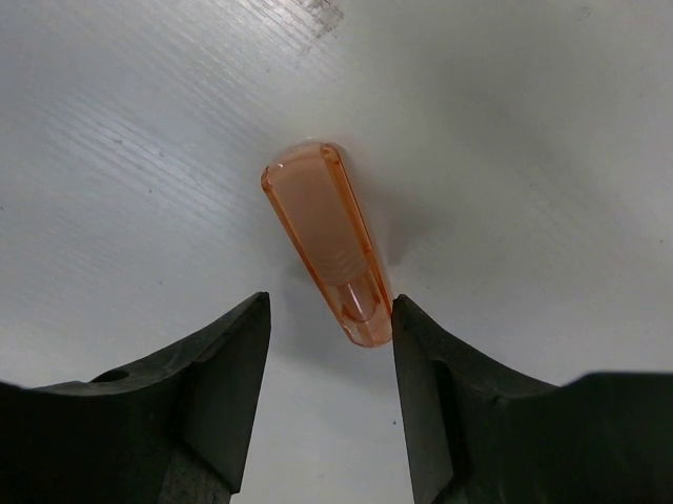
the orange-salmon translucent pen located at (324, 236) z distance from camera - 0.14 metres
